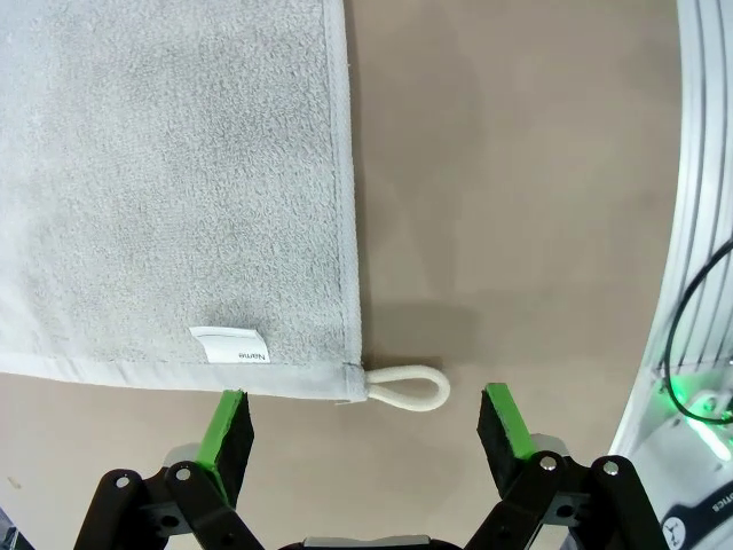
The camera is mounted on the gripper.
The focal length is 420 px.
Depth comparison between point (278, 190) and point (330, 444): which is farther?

It's point (330, 444).

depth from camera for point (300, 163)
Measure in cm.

14.8 centimeters, roughly.

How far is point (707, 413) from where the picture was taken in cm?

31.4 centimeters from the camera.

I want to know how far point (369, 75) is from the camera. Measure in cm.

Its depth is about 13.4 centimeters.

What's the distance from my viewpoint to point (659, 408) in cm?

That's 34.1 centimeters.

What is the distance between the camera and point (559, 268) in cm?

Depth: 15.9 centimeters.

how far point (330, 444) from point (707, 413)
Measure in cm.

Looks like 39.9 centimeters.

